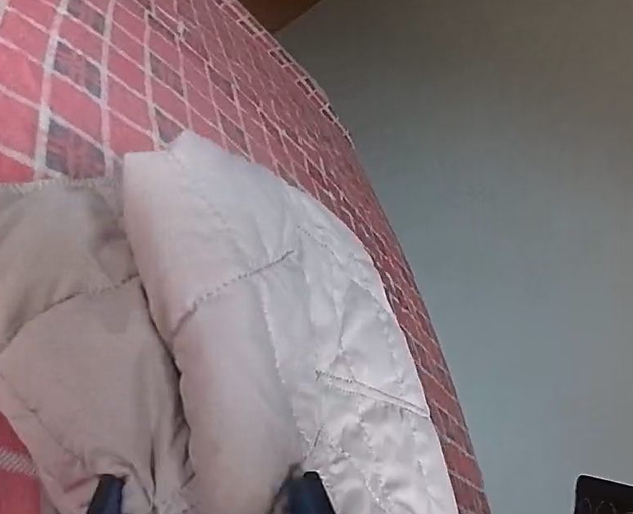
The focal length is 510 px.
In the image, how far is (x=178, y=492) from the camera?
0.115 meters

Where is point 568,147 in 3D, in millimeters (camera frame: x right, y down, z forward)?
(812, -375, 1462)

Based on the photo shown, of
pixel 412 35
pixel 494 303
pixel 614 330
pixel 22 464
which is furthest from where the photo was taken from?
pixel 412 35

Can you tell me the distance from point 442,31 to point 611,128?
0.922 meters

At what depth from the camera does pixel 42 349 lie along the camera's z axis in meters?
0.121

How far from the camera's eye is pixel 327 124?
3.648 feet

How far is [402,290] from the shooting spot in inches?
32.17

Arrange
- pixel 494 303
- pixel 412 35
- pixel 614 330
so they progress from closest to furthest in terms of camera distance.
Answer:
1. pixel 614 330
2. pixel 494 303
3. pixel 412 35

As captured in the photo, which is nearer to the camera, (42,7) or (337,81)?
(42,7)

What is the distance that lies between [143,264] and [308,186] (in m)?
0.514

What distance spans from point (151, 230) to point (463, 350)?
1.352 metres

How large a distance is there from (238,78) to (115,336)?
594 mm

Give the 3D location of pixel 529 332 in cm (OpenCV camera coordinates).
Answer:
(59.1, 17.8, 130.0)

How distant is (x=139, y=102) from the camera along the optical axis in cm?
36.8

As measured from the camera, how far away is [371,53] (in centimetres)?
224.1

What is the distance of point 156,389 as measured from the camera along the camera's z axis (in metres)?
0.126

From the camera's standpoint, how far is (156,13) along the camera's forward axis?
534mm

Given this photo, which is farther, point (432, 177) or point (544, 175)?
point (432, 177)

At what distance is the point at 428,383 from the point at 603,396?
0.757m

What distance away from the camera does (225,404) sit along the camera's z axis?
4.79 inches

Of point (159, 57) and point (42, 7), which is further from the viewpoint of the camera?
point (159, 57)

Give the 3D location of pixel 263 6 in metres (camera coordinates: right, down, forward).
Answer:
(-0.236, -1.498, 2.745)

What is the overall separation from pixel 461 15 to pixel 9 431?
2.334 m
